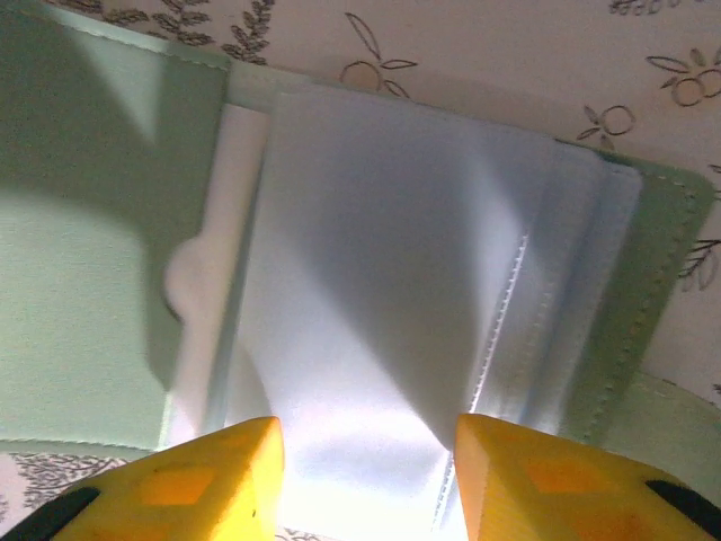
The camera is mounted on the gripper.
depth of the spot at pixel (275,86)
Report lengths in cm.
9.7
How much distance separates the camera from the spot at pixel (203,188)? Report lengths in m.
0.104
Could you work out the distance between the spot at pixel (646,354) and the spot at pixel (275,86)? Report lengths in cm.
9.9
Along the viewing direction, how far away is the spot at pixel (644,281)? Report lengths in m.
0.089
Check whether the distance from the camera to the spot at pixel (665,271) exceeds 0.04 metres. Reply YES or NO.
YES
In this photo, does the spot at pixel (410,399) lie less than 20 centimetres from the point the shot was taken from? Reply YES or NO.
YES
